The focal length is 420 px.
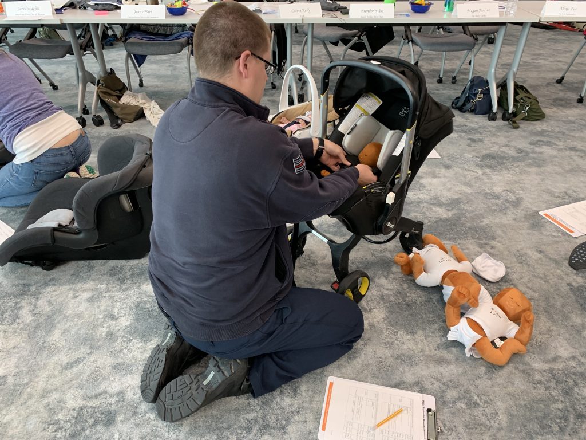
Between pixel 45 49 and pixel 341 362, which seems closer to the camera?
pixel 341 362

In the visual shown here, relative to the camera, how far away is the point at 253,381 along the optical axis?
152cm

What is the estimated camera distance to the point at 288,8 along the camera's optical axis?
339 centimetres

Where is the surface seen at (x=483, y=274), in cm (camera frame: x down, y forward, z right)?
(26, 205, 92)

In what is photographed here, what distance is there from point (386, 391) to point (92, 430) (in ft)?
3.41

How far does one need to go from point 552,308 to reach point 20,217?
9.48 ft

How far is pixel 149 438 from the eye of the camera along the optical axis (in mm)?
1432

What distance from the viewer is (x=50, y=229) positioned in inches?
78.5

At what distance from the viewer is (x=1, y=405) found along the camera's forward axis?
1534mm

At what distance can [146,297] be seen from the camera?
199 cm

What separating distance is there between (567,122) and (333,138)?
9.13 ft

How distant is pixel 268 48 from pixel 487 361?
55.5 inches

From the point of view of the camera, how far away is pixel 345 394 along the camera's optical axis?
5.08ft

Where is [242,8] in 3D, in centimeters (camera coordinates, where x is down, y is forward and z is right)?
(-60, 120, -14)

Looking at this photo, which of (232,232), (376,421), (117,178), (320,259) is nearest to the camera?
(232,232)

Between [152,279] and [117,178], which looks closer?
[152,279]

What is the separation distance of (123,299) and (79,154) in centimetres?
108

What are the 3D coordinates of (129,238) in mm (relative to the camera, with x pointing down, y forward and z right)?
(94, 2137, -827)

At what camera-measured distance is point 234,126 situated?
3.61 ft

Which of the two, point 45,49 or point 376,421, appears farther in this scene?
point 45,49

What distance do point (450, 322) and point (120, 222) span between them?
158cm

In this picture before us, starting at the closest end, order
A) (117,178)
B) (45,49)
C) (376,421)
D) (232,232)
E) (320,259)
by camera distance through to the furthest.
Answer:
(232,232), (376,421), (117,178), (320,259), (45,49)

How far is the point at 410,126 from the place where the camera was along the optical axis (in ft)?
5.02
